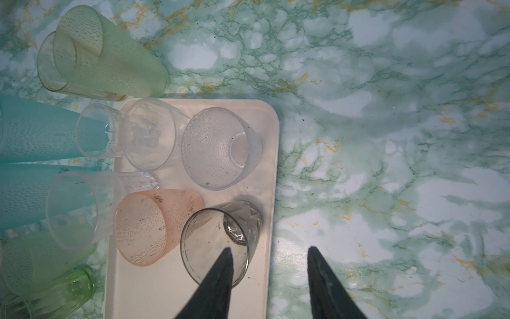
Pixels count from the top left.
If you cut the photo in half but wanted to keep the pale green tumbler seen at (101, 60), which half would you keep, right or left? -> Left
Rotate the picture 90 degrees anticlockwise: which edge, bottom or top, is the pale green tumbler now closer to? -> Bottom
